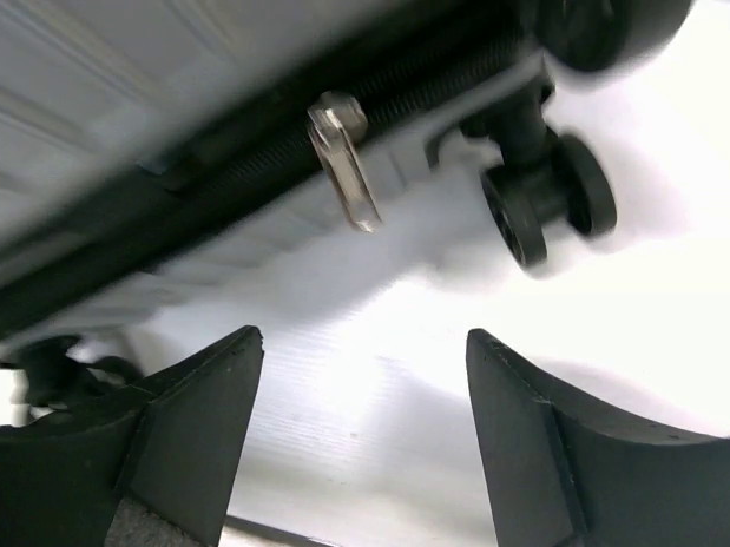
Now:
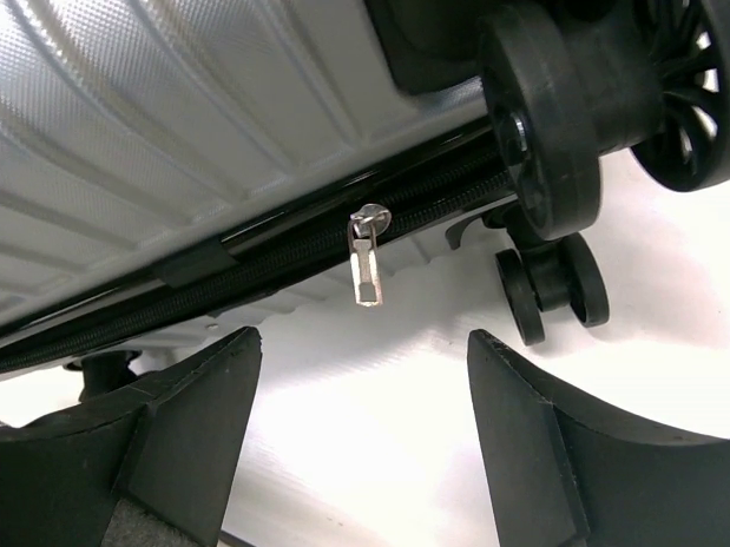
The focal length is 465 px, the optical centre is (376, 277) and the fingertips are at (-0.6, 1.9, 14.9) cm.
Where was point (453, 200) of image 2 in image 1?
[440, 85]
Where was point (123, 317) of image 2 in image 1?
[41, 289]
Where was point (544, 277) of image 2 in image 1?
[538, 189]
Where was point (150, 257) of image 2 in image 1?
[57, 203]
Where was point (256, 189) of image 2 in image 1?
[179, 85]
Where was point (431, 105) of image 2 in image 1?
out of view
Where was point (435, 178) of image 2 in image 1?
[416, 55]
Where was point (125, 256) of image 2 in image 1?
[20, 203]
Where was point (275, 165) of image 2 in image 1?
[202, 44]
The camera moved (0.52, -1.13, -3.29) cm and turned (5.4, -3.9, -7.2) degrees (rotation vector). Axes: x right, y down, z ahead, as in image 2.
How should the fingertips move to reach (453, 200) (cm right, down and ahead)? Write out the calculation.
In image 1: (440, 85)
Lens distortion: small
Corrected for the turn = (440, 85) rotated by (-5.4, 3.9, 7.2) degrees = (490, 143)
Shift in y = 143 − 200 = -57 px
Pixels from centre = 143 − 277 = -134 px
Depth = (focal length × move down − pixels from centre × move ahead) ÷ shift = (465 × (-1.13) − (-134) × (-3.29)) ÷ (-57) = (-525.45 − 440.86) ÷ (-57) = -966.31 ÷ (-57) = 17.0 cm
Right of the camera = (x − centre x) × depth ÷ focal length = (453 − 376) × 17.0 ÷ 465 = 2.8 cm
Down from the camera = (y − centre y) × depth ÷ focal length = (200 − 277) × 17.0 ÷ 465 = -2.8 cm
From the fingertips = (right, down, depth) − fingertips = (2.8, -2.8, 17.0) − (-0.6, 1.9, 14.9) = (3.4, -4.7, 2.1) cm
Between the fingers? no
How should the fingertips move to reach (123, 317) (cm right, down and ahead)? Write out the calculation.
In image 1: (41, 289)
Lens distortion: small
Corrected for the turn = (41, 289) rotated by (-5.4, 3.9, 7.2) degrees = (84, 293)
Shift in x = 84 − 123 = -39 px
Pixels from centre = 84 − 376 = -292 px
Depth = (focal length × move right − pixels from centre × move ahead) ÷ shift = (465 × 0.52 − (-292) × (-3.29)) ÷ (-39) = (241.8 − 960.68) ÷ (-39) = -718.88 ÷ (-39) = 18.4 cm
Right of the camera = (x − centre x) × depth ÷ focal length = (123 − 376) × 18.4 ÷ 465 = -10.0 cm
Down from the camera = (y − centre y) × depth ÷ focal length = (317 − 277) × 18.4 ÷ 465 = 1.6 cm
From the fingertips = (right, down, depth) − fingertips = (-10.0, 1.6, 18.4) − (-0.6, 1.9, 14.9) = (-9.4, -0.3, 3.5) cm
Between the fingers? no
